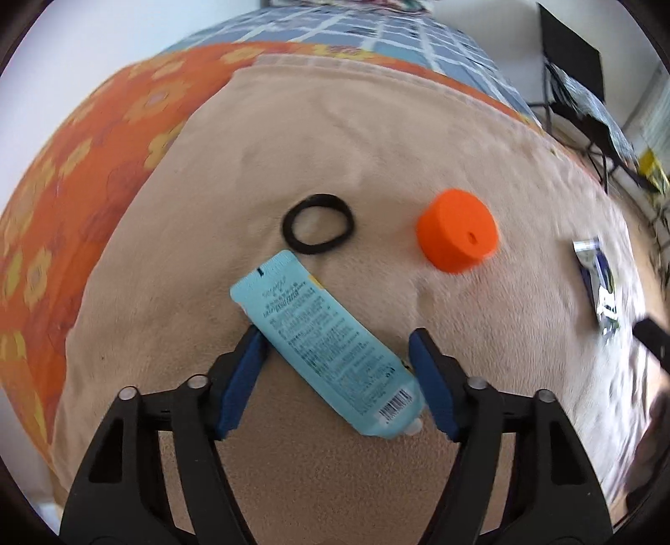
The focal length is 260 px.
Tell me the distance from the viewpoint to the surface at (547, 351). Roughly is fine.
13 centimeters.
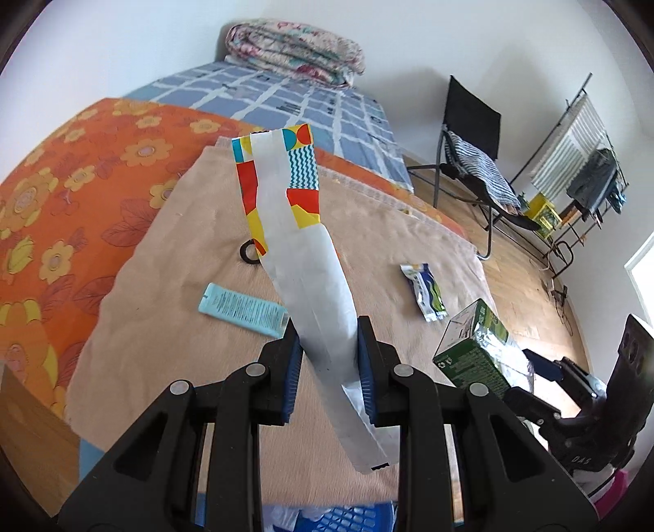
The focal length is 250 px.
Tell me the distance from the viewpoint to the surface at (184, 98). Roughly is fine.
56 centimeters.
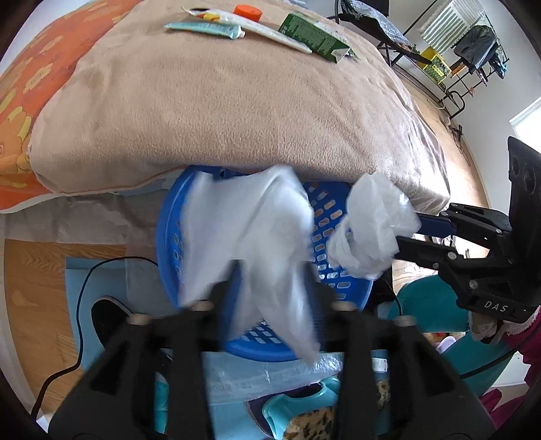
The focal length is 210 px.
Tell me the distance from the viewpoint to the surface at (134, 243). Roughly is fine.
37 centimeters.
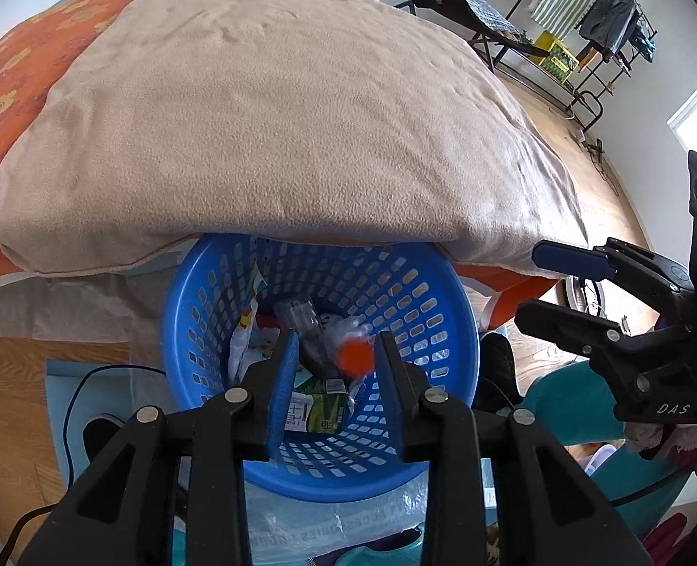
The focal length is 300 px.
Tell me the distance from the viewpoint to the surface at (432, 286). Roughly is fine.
29 centimeters.
